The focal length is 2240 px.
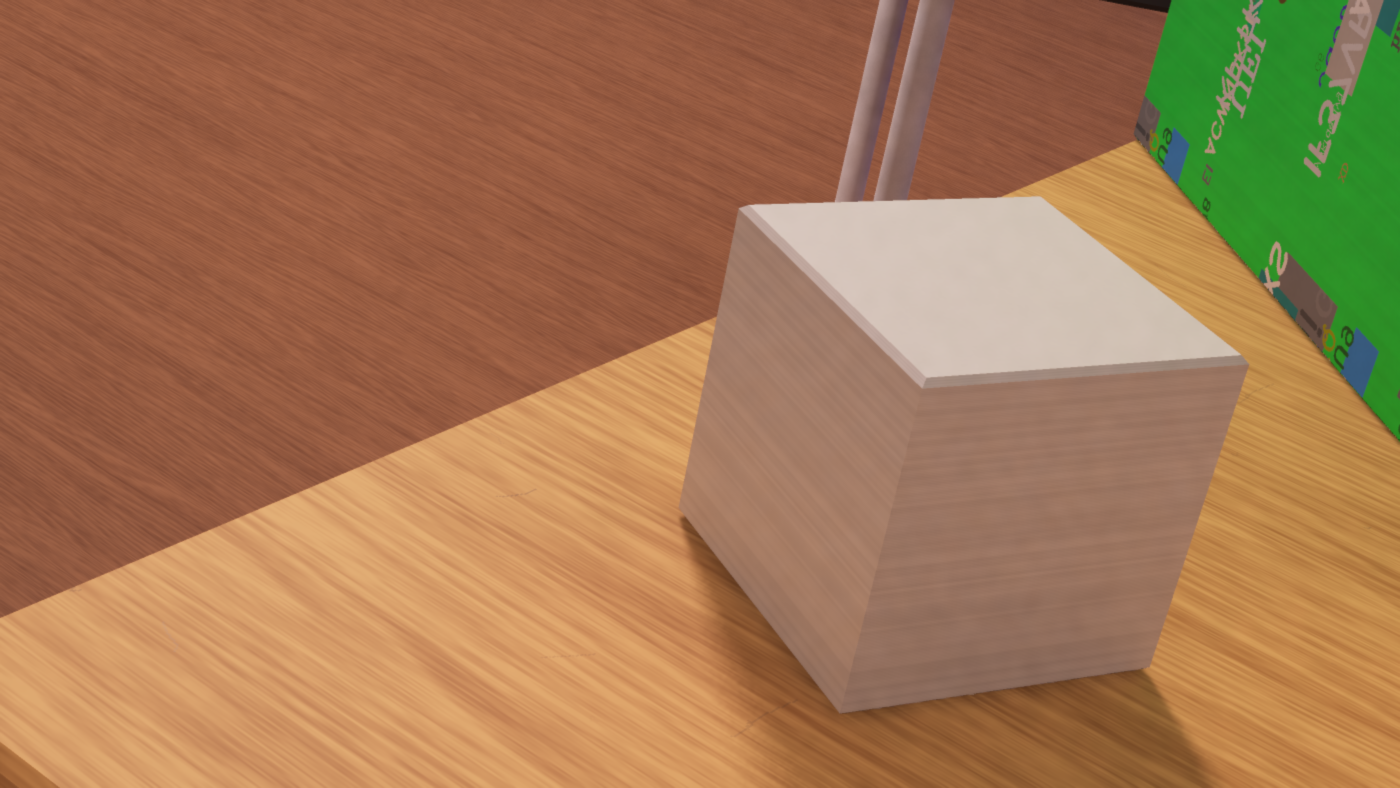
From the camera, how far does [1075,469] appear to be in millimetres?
294

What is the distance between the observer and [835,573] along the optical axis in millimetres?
297

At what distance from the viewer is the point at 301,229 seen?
2183mm

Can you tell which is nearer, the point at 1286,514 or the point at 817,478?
the point at 817,478

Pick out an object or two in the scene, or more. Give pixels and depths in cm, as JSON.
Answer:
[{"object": "cube", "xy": [952, 444], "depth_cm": 28.2}]

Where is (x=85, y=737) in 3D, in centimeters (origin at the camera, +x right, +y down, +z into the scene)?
(-7.4, 4.1, 26.9)

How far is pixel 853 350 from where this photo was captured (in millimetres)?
289

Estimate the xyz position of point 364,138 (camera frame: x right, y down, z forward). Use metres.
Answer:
(-0.360, -0.274, 2.408)

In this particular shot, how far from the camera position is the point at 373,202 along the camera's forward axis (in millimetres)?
2268

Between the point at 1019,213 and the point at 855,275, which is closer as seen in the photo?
the point at 855,275

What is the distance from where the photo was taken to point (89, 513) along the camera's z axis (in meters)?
1.688

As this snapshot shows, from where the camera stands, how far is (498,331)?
2.068m

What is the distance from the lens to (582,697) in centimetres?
29.3

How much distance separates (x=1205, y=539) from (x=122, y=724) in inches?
6.92

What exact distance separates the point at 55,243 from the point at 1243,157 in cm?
174.9

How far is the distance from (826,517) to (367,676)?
64 mm

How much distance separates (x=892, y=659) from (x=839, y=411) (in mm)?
34

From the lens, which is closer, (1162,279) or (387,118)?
(1162,279)
